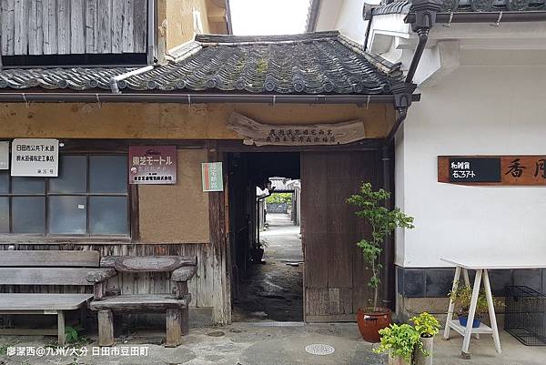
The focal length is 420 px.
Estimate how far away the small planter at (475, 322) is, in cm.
537.1
